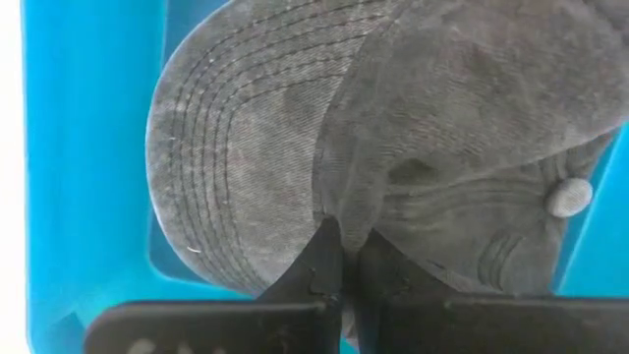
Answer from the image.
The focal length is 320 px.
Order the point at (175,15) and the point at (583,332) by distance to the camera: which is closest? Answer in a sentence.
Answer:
From the camera's viewpoint, the closer of the point at (175,15) and the point at (583,332) is the point at (583,332).
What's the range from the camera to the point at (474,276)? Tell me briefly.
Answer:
The depth at the point at (474,276) is 12.5 cm.
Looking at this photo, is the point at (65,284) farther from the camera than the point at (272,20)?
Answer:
yes
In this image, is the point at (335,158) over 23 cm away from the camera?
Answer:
no
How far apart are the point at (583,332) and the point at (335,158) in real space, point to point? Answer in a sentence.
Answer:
The distance separating the point at (583,332) and the point at (335,158) is roughly 8.1 cm.
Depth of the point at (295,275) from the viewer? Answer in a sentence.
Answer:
The point at (295,275) appears at a camera distance of 6.7 cm.
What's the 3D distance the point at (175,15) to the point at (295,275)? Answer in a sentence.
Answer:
The vector from the point at (175,15) to the point at (295,275) has a length of 12.9 cm.
